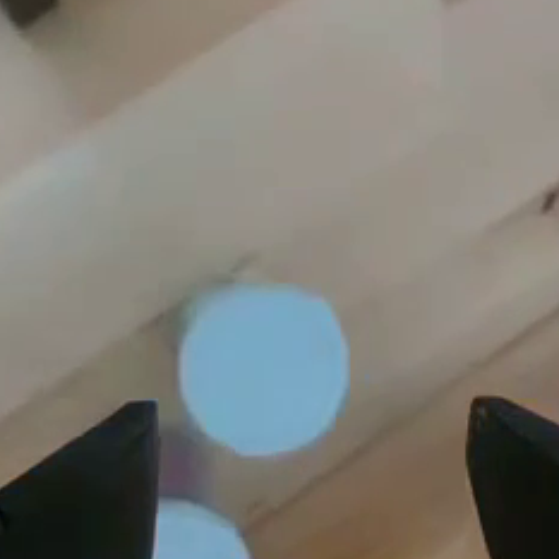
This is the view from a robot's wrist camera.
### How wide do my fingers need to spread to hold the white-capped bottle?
2.5 cm

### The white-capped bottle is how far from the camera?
11.5 cm

